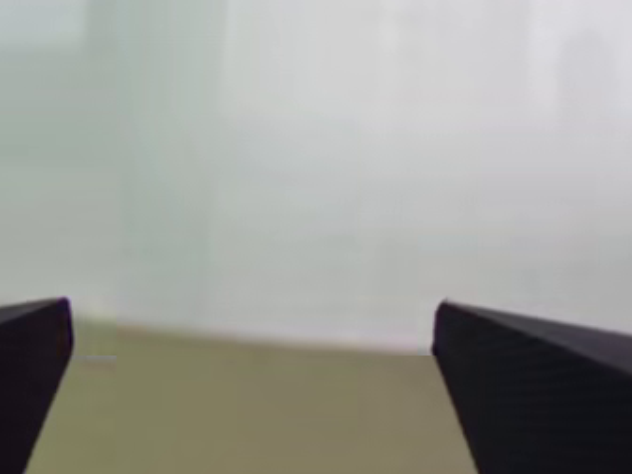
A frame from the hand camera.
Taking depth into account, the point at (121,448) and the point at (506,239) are 395 mm apart.
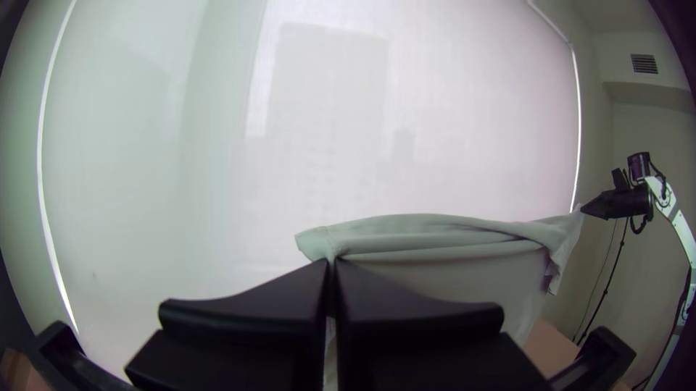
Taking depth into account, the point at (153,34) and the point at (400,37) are 524 mm apart.
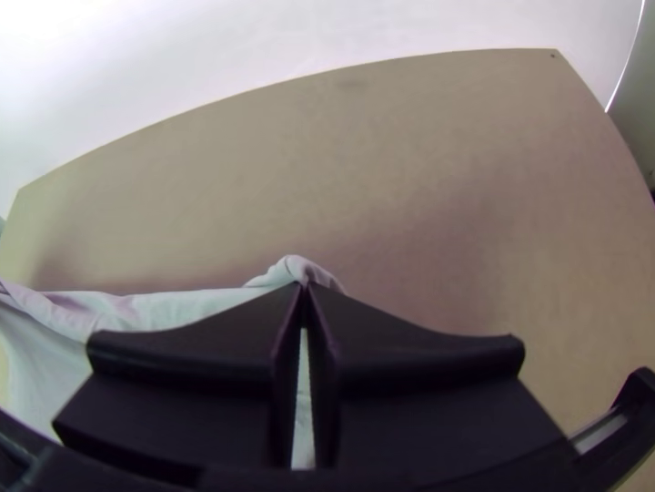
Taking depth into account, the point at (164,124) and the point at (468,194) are 422 mm apart.
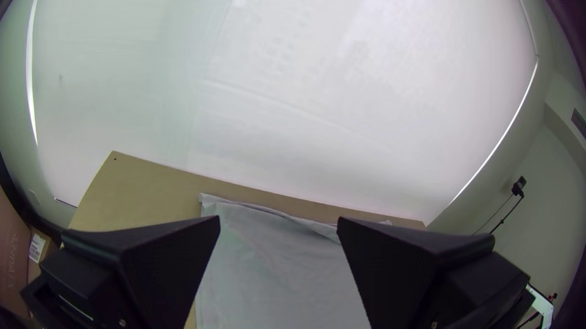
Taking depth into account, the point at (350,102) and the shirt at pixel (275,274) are 411 mm apart.
